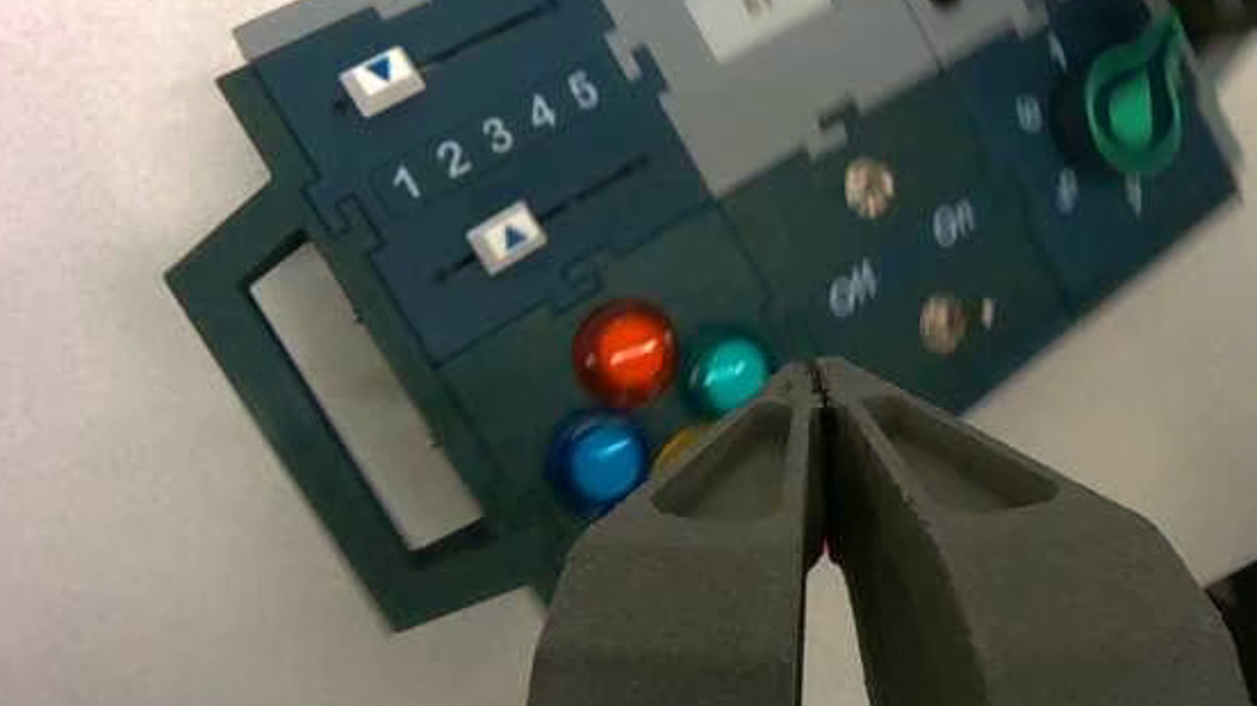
The width of one of the coloured buttons is 0.031m.
For the bottom switch versus the coloured buttons, closer to the camera is the coloured buttons.
The depth of the green-topped knob is 0.362m.
